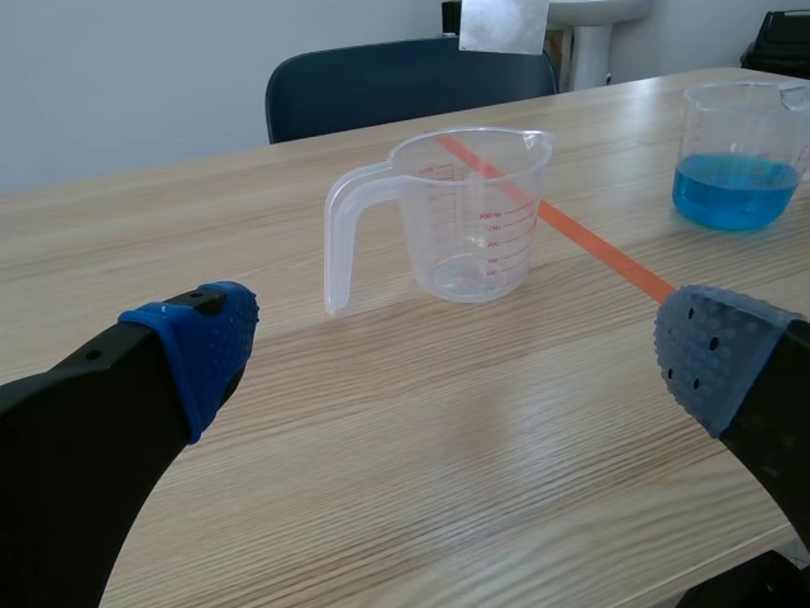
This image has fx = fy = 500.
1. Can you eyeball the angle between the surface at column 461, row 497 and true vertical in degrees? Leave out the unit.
90
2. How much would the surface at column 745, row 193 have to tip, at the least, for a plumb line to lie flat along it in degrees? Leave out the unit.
3
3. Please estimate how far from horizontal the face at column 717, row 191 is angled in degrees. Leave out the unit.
88
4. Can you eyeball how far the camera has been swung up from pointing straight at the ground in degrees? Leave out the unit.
55
